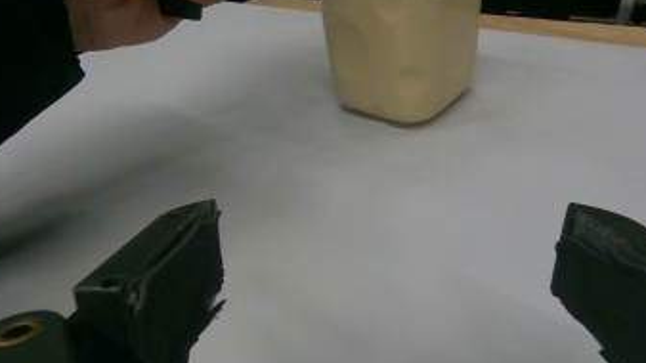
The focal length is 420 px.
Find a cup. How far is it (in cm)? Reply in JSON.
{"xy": [400, 39], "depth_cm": 23.6}
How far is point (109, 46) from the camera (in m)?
0.225
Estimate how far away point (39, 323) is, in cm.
6.1
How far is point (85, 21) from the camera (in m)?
0.208
